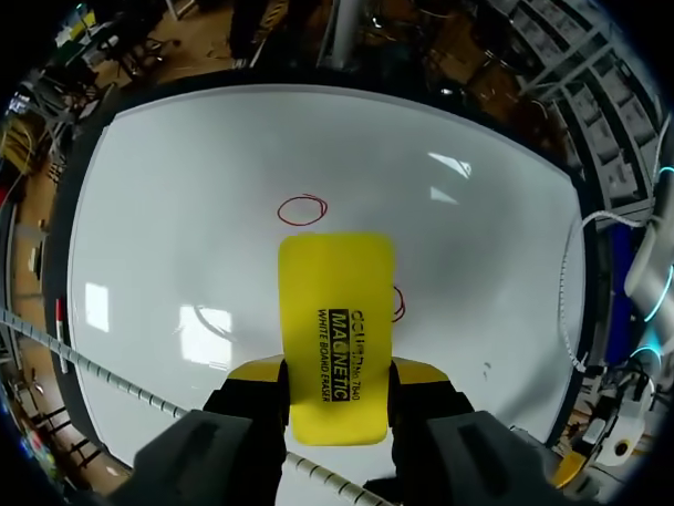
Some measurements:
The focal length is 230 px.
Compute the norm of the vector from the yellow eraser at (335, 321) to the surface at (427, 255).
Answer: around 16.0cm
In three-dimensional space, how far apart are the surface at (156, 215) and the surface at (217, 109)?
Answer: around 14.3cm
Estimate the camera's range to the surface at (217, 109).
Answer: around 21.5cm
